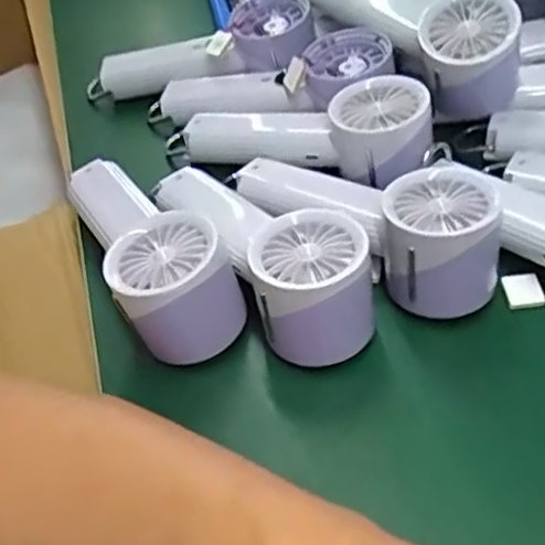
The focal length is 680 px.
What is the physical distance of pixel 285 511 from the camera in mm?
262

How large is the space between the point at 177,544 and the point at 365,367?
0.556ft

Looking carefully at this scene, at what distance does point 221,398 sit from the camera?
0.40m

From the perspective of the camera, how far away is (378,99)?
0.43 meters

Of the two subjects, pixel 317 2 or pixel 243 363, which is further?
pixel 317 2

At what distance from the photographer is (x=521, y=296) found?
0.39 metres

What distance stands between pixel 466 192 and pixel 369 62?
15.3cm

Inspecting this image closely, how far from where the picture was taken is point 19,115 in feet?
2.59

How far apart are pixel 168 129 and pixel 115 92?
2.25 inches

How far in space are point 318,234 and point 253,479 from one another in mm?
140

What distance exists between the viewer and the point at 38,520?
0.28 metres

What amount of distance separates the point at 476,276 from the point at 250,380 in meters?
0.14

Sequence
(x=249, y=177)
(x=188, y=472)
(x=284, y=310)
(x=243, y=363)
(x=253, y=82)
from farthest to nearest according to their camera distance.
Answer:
(x=253, y=82) → (x=249, y=177) → (x=243, y=363) → (x=284, y=310) → (x=188, y=472)

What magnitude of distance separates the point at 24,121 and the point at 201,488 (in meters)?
0.64

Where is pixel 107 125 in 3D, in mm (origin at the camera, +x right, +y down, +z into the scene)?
(-143, -128, 588)

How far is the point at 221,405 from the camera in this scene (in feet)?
1.32

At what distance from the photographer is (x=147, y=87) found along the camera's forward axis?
0.54 m

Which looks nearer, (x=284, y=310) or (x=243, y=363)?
(x=284, y=310)

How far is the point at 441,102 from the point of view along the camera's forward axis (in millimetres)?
466

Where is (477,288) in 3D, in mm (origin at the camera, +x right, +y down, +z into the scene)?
(112, 9, 372)

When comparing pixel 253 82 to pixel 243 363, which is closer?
pixel 243 363

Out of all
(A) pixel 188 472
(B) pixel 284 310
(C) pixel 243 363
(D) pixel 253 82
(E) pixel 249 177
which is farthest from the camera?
(D) pixel 253 82

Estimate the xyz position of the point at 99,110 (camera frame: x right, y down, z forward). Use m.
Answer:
(-0.146, -0.137, 0.574)
